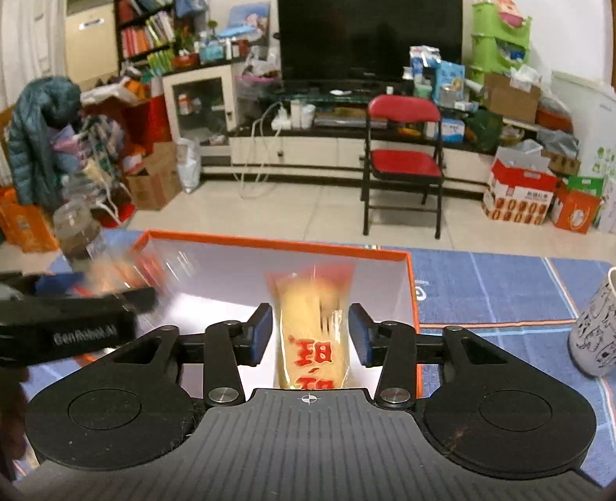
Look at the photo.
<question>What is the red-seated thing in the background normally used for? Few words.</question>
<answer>Sitting on</answer>
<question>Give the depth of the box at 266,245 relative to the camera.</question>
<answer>Its depth is about 278 mm.</answer>
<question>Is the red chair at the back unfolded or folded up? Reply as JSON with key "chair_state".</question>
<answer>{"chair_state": "unfolded"}</answer>
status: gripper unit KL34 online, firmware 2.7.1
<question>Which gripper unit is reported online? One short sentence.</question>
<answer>The gripper unit online is KL34.</answer>
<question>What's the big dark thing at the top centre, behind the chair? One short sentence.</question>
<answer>It's a large black flat-screen TV.</answer>
